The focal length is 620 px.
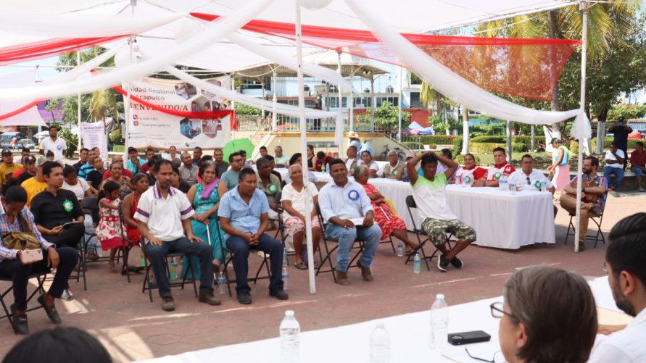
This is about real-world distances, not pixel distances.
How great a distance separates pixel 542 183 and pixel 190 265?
5.49 metres

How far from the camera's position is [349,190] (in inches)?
289

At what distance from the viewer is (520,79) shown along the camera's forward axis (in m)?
7.42

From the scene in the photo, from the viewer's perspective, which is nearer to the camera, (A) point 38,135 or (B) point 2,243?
(B) point 2,243

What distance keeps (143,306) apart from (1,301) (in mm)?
1232

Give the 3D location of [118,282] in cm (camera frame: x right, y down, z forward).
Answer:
(-231, 115, 700)

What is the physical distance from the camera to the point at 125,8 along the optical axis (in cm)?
1063

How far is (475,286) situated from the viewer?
6.74m

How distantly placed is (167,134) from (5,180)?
3.10 meters

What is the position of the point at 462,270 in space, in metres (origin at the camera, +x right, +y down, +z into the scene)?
(1.72, 1.10, 7.56)

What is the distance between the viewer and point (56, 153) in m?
14.2

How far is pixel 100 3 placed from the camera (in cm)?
856

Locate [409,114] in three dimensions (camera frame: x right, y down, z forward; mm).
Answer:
(7764, -6055, 55433)

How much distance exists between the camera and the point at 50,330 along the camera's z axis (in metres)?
1.18

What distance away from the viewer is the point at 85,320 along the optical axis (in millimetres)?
5591

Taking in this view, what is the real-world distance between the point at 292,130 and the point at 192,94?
38.6 ft

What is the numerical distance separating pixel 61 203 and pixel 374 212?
3.86 m

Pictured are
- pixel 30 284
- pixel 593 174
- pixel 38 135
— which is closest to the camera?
pixel 30 284

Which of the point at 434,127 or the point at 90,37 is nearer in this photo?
the point at 90,37

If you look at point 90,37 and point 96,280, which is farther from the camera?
point 96,280

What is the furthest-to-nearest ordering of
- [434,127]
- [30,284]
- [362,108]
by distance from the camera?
[362,108]
[434,127]
[30,284]

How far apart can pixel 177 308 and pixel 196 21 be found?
3.15 m

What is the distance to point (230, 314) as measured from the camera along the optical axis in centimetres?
578
